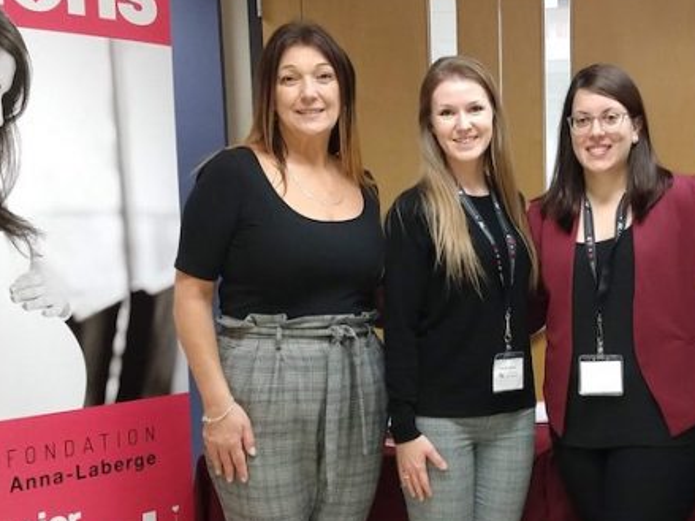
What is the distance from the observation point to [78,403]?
2.02 m

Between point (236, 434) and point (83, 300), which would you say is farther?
point (83, 300)

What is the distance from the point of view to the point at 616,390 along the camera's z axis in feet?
5.39

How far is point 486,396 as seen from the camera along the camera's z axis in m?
1.68

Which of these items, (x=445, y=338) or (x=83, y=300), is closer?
(x=445, y=338)

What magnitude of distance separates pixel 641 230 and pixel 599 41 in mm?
1751

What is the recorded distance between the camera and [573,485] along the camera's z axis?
1757mm

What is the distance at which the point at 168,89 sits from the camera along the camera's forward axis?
215 centimetres

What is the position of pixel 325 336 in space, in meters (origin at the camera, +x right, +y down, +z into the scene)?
(-0.04, 0.15, 1.68)

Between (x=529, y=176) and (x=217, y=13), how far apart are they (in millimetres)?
1286

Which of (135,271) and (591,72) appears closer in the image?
(591,72)

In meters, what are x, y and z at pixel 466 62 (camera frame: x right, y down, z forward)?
(0.24, -0.39, 1.75)

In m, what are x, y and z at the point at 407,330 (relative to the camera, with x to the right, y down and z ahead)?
(0.12, 0.13, 1.69)

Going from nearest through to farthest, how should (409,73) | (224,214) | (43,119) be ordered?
1. (224,214)
2. (43,119)
3. (409,73)

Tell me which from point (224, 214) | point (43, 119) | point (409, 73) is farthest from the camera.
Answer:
point (409, 73)

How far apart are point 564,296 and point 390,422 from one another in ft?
1.41

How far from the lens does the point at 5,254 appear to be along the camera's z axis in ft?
6.32

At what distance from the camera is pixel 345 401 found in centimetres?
169

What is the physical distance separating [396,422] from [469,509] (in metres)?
0.23

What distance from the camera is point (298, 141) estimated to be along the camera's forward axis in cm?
177

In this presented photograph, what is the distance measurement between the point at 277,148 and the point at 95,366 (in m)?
0.70

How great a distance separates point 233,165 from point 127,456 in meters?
0.81

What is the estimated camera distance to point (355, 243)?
171cm
